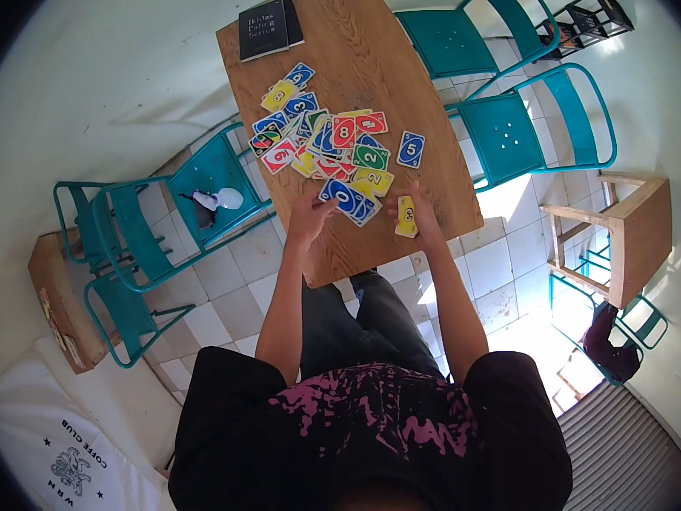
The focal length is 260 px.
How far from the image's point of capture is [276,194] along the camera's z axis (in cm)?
61.4

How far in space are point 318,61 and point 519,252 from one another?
144.4cm

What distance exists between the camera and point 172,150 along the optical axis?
3.575ft

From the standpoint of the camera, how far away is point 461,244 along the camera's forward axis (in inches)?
51.52

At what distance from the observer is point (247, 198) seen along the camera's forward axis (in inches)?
33.73

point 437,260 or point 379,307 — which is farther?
point 379,307

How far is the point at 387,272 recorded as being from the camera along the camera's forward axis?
149.5 cm

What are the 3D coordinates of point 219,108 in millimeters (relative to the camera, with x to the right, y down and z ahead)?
(-584, -703, 1009)

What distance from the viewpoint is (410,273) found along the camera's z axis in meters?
1.442

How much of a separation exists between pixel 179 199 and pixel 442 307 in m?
0.982

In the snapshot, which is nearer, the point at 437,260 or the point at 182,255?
the point at 437,260

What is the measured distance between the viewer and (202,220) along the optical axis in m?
0.857

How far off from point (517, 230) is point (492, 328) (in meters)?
0.630

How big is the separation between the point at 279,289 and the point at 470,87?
1.406 meters

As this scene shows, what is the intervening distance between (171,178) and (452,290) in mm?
1035

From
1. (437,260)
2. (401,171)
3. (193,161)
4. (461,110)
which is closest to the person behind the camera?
(437,260)

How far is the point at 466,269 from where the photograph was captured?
1331mm

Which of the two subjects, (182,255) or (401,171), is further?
(182,255)

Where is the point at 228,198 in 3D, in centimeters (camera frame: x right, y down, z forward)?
(-37.7, -19.1, 80.7)

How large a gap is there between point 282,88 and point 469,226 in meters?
0.588

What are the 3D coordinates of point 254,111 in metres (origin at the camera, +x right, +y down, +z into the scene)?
(-0.219, -0.361, 0.560)

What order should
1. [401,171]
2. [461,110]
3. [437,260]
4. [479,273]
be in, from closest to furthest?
1. [437,260]
2. [401,171]
3. [461,110]
4. [479,273]

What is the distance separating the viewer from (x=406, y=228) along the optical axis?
0.539m
